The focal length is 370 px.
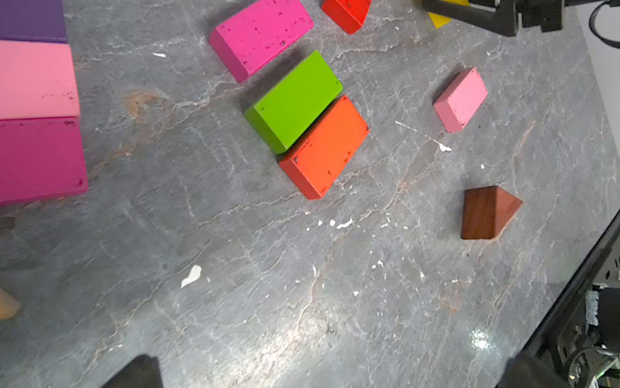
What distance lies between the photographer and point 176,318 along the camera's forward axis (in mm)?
180

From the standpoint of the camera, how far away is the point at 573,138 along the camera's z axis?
451 millimetres

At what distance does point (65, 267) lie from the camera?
159 millimetres

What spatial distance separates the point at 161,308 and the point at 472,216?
23.9 cm

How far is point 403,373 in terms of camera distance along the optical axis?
0.254 metres

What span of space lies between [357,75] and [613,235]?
0.449m

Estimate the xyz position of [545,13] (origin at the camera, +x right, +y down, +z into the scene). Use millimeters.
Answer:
(161, -115, 233)

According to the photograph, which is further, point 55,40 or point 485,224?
point 485,224

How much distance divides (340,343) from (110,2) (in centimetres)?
21.2

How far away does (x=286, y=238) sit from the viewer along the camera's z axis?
0.214 meters

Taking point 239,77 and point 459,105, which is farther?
point 459,105

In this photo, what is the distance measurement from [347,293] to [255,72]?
0.137 meters

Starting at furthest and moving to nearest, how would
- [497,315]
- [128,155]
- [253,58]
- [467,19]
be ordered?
[497,315] > [467,19] > [253,58] > [128,155]

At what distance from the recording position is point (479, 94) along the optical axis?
315mm

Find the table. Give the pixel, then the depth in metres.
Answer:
(262,313), 0.203 metres

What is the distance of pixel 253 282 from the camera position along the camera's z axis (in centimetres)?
20.2

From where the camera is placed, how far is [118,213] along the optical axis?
0.170 metres

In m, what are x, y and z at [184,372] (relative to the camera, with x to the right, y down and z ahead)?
(-0.058, 0.077, 0.180)
